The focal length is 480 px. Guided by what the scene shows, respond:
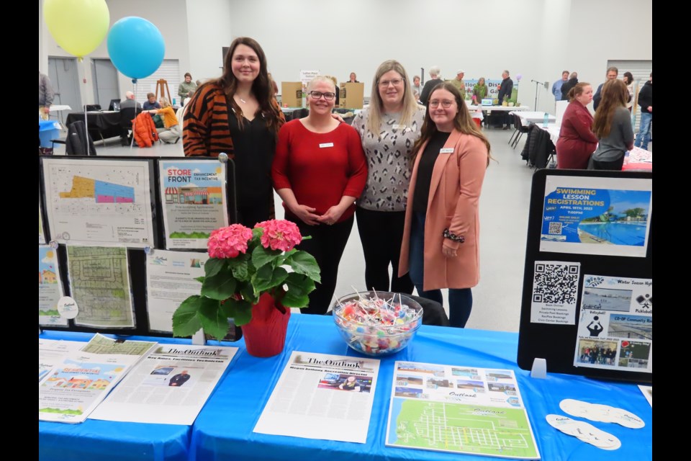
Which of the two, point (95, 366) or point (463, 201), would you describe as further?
point (463, 201)

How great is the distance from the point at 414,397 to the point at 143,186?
2.99 feet

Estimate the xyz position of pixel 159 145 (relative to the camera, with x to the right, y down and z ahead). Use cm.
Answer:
(-388, -178, 992)

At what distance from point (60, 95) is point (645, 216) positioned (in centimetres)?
1620

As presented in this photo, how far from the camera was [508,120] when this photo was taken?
13930 millimetres

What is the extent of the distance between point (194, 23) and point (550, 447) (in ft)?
51.6

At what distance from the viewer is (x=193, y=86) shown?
11.9 metres

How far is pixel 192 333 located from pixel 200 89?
4.32ft

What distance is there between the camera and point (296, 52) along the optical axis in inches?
616

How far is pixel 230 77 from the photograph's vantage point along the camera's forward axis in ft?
6.98

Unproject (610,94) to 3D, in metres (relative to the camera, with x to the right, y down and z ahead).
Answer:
(2.55, -1.31, 4.58)

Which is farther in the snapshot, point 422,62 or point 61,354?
point 422,62

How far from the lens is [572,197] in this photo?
1138mm

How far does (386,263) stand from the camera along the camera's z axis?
2570mm

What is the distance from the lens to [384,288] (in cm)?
263

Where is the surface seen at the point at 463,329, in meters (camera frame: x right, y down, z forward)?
(0.38, 0.32, 1.52)

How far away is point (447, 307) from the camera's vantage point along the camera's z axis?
3111 mm

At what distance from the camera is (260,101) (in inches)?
87.4

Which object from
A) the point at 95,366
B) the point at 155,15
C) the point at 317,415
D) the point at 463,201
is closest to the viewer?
the point at 317,415

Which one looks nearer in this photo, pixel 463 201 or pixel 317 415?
pixel 317 415

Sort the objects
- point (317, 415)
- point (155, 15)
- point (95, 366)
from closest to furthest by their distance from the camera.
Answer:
1. point (317, 415)
2. point (95, 366)
3. point (155, 15)

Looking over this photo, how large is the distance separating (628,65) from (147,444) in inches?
584

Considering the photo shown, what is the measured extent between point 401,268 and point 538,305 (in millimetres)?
1201
